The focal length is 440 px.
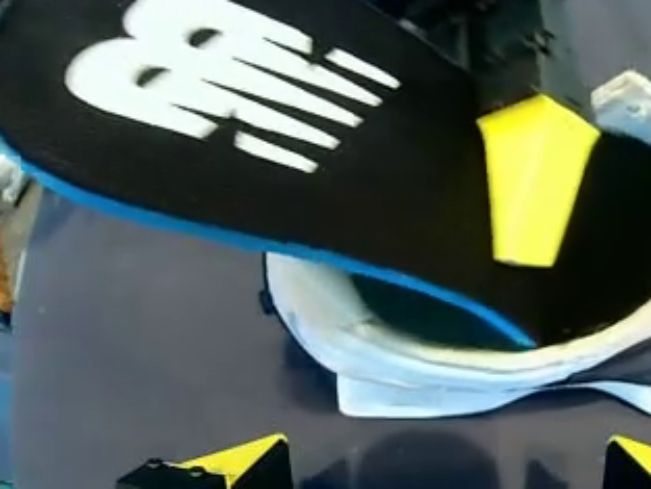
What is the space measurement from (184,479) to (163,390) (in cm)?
16.7

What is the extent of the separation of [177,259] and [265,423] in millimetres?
111

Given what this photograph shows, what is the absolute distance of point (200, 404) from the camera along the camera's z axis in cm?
21.7

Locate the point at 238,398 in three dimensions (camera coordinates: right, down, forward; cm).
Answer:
(-4.8, 7.6, 21.3)

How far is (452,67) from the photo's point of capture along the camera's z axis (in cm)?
10.1

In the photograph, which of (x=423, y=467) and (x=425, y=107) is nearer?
(x=425, y=107)

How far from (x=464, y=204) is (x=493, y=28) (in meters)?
0.054

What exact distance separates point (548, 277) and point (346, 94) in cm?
6.9

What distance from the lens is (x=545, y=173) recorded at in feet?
0.292

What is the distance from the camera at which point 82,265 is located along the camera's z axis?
27.6 cm

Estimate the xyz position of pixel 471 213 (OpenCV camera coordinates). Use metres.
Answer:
(0.032, -0.007, 0.092)

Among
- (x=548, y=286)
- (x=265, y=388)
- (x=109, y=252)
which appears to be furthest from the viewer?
(x=109, y=252)

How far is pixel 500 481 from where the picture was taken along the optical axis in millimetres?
167

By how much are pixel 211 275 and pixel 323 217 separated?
0.185 meters

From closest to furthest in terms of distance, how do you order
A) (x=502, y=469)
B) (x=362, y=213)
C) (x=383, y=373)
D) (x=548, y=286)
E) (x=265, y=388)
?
(x=362, y=213) < (x=548, y=286) < (x=383, y=373) < (x=502, y=469) < (x=265, y=388)

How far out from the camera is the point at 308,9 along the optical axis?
81 millimetres

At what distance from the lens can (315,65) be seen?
7.9cm

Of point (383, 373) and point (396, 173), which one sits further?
point (383, 373)

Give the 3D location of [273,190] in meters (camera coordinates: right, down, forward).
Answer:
(-0.009, -0.009, 0.071)

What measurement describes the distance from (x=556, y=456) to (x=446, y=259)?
0.146 meters

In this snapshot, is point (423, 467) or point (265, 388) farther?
point (265, 388)

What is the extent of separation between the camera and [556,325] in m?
0.104

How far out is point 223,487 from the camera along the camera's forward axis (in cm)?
7.6
